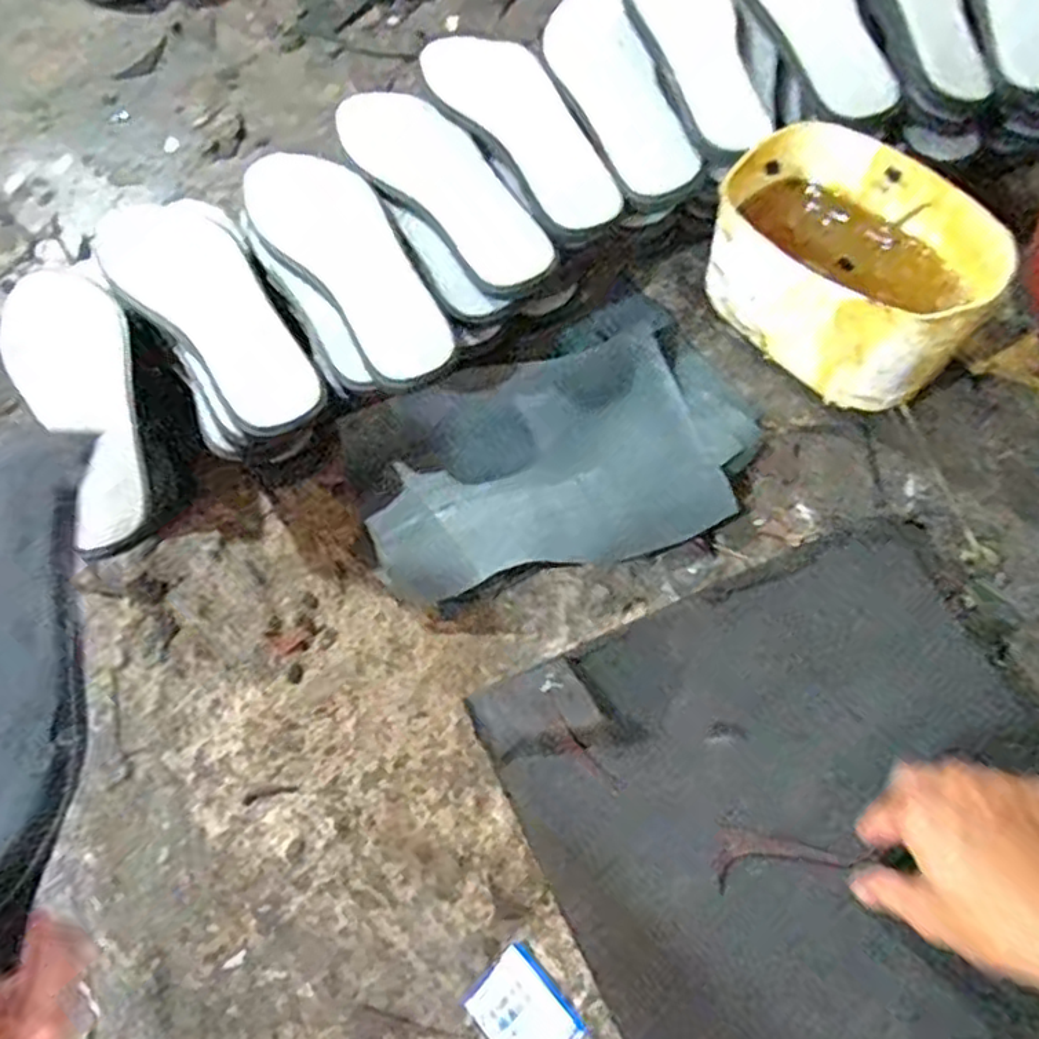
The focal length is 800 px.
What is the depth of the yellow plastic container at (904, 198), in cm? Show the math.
Edge pixels: (730, 168), (962, 345)
Actual size ~ 22.7 cm
Size in the image = sqrt((962 - 730)**2 + (345 - 168)**2) = 292 px
Depth = focal length * actual size / size in the image = 800 * 22.7 / 292 = 62.2 cm
